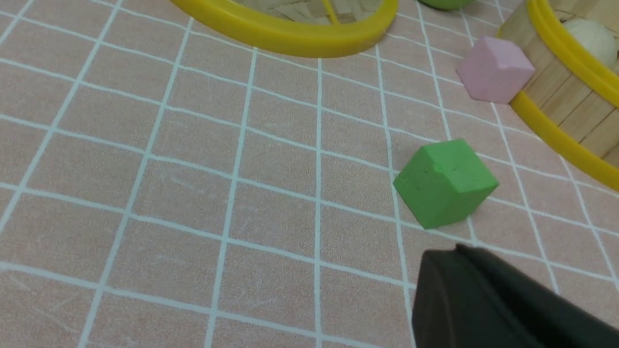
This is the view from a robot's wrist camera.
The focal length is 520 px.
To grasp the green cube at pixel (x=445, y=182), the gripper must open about 46 mm.
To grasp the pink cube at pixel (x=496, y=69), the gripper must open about 46 mm.
